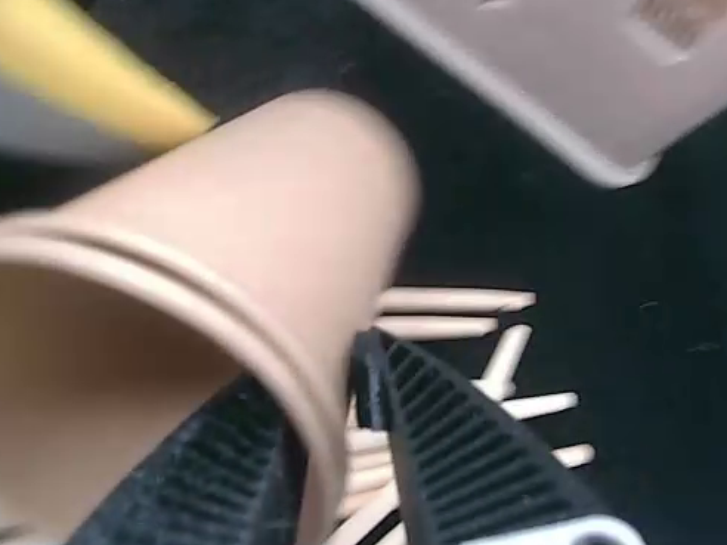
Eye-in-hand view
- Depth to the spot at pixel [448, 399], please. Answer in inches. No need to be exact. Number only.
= 4
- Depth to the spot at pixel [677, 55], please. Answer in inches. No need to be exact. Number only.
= 7
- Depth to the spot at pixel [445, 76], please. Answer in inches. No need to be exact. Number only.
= 9
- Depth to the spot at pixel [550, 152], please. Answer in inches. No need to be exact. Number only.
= 9
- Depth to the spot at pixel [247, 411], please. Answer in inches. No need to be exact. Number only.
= 4
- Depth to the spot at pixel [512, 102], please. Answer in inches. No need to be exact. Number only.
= 9
